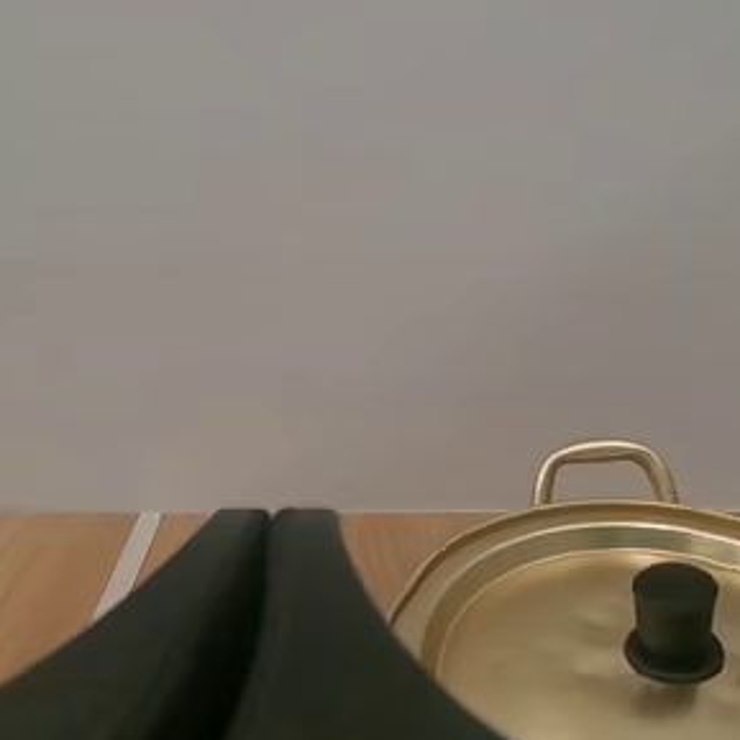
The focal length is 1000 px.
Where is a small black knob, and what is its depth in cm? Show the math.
Position in the image: (674, 649)
Endpoints: (674, 564), (674, 682)
Size in the image = 682 − 564 = 118 px
Physical size ≈ 3.2 cm
Distance = focal length × physical size ÷ size in the image = 1000 × 3.2 ÷ 118 = 27.1 cm
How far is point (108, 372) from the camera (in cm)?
48.7
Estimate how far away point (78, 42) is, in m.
0.426
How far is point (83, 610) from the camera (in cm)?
43.8
